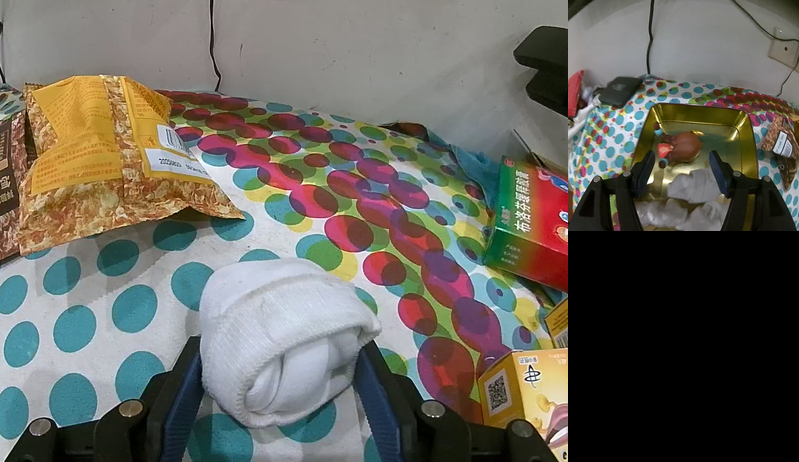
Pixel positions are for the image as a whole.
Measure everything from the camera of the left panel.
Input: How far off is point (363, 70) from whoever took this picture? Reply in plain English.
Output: 259 mm from the camera.
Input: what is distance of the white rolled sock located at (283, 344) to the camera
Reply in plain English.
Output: Around 82 mm.
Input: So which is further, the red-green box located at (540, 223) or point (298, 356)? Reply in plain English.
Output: The red-green box located at (540, 223) is further.
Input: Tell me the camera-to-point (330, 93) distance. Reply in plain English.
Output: It's about 283 mm away.
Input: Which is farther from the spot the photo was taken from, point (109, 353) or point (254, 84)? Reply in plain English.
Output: Point (254, 84), I'd say.
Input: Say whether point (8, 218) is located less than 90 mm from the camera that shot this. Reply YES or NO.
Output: NO
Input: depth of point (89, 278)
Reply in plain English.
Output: Roughly 140 mm from the viewpoint.
